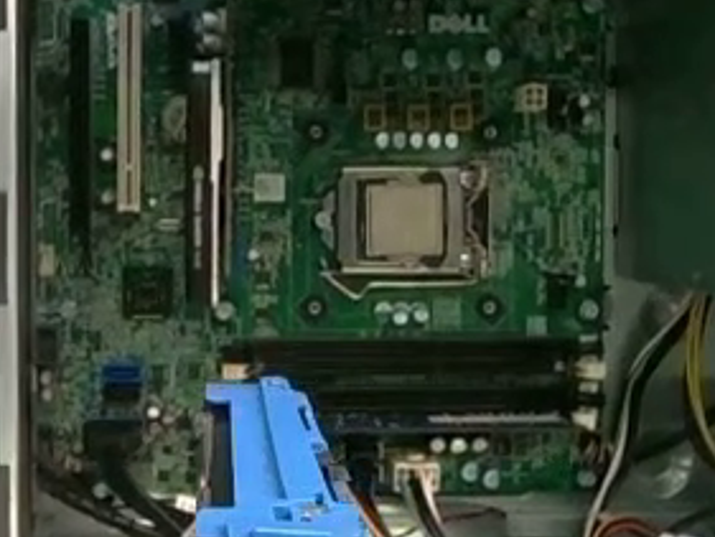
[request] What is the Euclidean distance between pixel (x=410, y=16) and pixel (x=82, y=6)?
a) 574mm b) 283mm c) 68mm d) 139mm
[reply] d
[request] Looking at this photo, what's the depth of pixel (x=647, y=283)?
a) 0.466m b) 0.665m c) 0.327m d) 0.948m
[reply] a
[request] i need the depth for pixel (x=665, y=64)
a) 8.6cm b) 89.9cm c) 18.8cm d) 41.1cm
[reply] d
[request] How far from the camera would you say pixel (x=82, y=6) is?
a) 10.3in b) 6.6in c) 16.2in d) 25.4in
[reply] c
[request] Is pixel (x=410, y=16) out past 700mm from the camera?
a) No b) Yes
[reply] a
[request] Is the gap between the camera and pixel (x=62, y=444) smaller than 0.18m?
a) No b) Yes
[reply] a
